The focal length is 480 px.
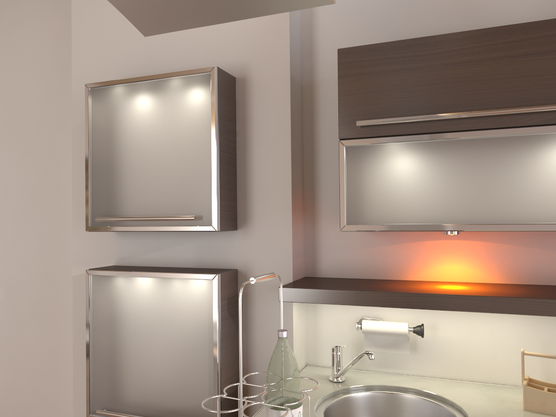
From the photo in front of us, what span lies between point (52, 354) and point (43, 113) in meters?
1.21

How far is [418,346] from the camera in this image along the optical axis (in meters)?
1.77

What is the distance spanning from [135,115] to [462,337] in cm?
147

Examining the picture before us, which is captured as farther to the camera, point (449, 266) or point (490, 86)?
point (449, 266)

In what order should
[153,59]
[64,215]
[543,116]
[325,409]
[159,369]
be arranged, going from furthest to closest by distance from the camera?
[64,215] → [153,59] → [159,369] → [325,409] → [543,116]

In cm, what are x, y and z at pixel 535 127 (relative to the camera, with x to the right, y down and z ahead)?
(73, -23, 136)

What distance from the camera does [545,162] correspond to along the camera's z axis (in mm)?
1359

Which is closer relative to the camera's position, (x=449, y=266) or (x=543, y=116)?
(x=543, y=116)

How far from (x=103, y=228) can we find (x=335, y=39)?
1.18 meters

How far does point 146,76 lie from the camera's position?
1839mm

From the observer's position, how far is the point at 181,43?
78.0 inches

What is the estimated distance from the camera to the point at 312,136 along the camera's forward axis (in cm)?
193

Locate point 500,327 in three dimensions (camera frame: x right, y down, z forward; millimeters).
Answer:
(773, 414, 1674)

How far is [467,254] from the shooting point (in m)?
1.72

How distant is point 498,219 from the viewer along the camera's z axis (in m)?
1.40

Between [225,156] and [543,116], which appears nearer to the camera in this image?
[543,116]

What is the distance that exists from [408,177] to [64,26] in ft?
6.26

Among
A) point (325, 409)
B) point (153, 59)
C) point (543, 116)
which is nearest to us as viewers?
point (543, 116)

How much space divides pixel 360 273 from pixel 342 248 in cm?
11

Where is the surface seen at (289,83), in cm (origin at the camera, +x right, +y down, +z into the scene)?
(4, -47, 181)

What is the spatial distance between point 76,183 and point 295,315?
1153mm

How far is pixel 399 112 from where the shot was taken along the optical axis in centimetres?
150

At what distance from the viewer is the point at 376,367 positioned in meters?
1.83
